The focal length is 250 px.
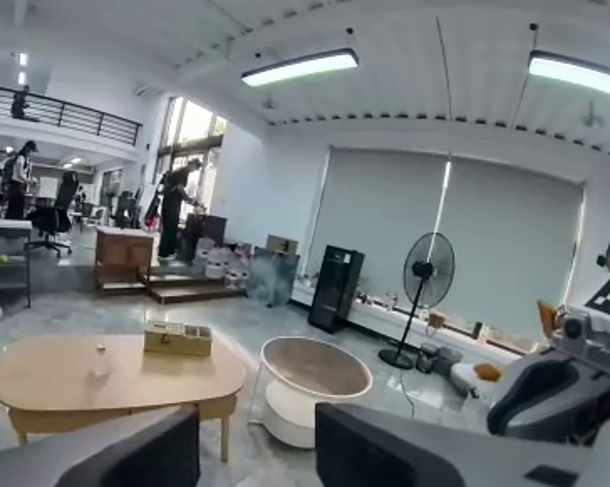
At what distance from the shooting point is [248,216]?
4.912 metres

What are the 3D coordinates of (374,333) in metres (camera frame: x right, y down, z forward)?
(1.021, 1.270, 3.472)

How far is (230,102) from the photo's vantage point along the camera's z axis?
12.488ft

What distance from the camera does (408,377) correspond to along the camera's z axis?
2.450 metres

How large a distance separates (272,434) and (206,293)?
8.025 feet

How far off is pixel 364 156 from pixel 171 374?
13.247 ft

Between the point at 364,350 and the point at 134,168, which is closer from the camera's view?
the point at 364,350

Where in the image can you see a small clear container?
(96,365)

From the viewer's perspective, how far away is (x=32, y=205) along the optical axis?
2.351 meters

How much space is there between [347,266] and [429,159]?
80.44 inches

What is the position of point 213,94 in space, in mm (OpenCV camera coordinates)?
(-1320, -2343, 3514)

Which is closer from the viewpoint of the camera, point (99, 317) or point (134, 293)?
point (99, 317)

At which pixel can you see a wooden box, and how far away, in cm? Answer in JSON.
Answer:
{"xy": [178, 337], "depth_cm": 101.4}

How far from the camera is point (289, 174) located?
4.559 meters

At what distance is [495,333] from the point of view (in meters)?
2.887

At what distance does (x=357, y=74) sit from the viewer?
2.738m

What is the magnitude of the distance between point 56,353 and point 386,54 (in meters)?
3.396

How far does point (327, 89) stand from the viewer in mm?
3194

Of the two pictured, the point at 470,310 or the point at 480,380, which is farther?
the point at 470,310
